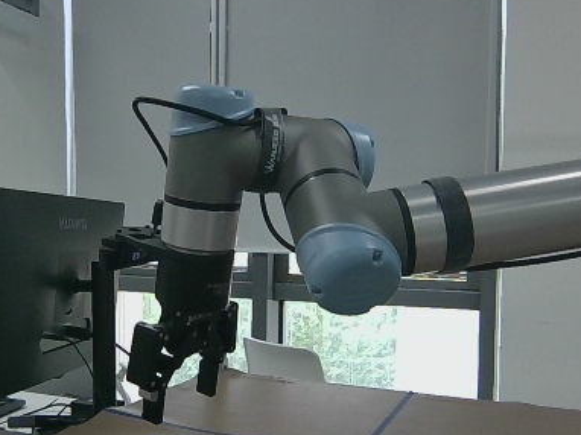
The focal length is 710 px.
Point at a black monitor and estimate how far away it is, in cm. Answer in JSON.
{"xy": [37, 241], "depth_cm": 113.6}
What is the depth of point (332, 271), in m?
0.538
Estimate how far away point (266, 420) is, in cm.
106.0
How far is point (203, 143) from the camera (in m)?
0.621
